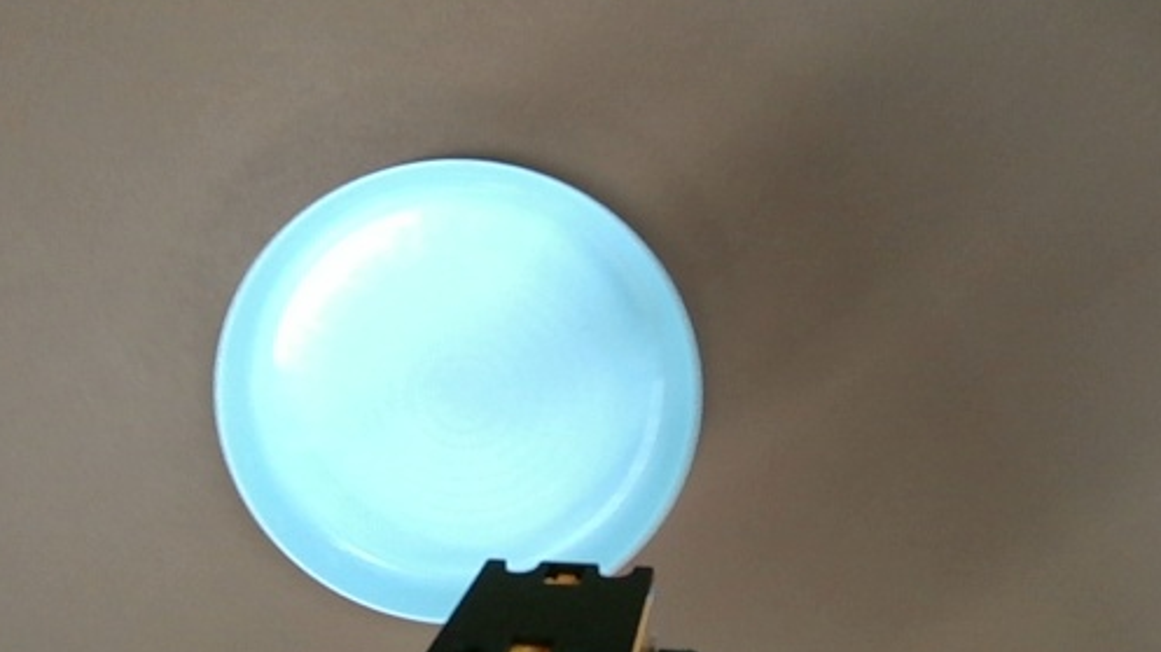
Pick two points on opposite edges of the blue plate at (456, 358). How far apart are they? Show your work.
Real span ≈ 18.4 cm
Opposite edges: (225, 451), (684, 314)
Apparent span = √((684 - 225)² + (451 - 314)²) = 479 px
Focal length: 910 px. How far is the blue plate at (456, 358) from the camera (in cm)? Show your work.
Distance = focal length · real span / apparent span = 910 · 18.4 / 479 = 35.0 cm
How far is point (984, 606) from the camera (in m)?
0.424
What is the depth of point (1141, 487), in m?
0.419
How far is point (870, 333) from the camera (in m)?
0.385
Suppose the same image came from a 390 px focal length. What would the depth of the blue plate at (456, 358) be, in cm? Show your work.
Distance = focal length · real span / apparent span = 390 · 18.4 / 479 = 15.0 cm
